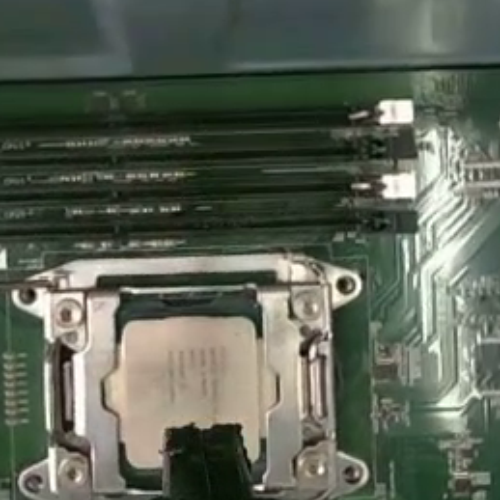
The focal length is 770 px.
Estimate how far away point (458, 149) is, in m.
0.227
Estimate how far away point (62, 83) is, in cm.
22.3
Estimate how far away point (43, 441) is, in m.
0.226
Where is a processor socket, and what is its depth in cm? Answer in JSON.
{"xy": [161, 342], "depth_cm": 21.9}
